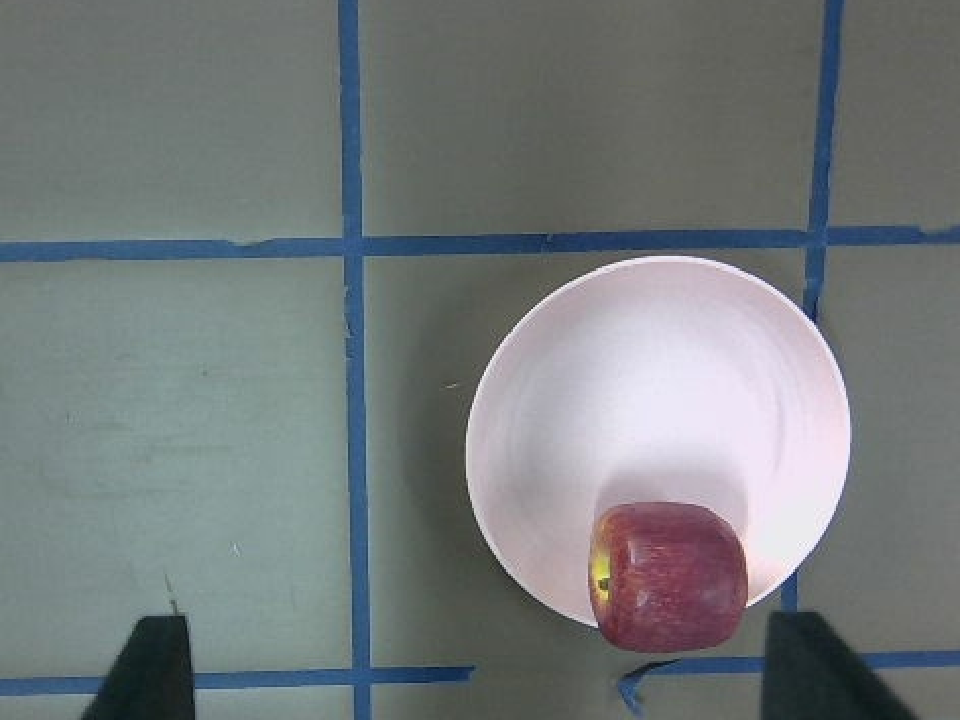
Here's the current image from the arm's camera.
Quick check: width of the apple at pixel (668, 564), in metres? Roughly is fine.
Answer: 0.07 m
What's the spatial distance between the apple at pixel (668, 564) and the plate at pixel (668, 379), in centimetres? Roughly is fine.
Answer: 10 cm
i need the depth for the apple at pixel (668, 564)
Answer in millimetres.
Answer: 439 mm
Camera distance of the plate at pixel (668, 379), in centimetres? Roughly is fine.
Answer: 49 cm
